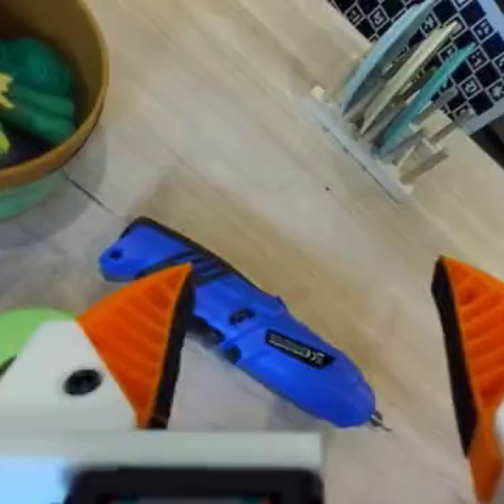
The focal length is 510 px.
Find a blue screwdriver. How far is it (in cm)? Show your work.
Position in the image: (241, 325)
Edges: (228, 360), (272, 295)
Apparent span = √((272 - 228)² + (360 - 295)²) = 78 px
True span ≈ 5.0 cm
Depth = focal length · true span / apparent span = 510 · 5.0 / 78 = 32.7 cm
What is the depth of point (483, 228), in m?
0.518
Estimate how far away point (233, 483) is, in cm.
8.8
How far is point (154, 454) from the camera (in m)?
0.095
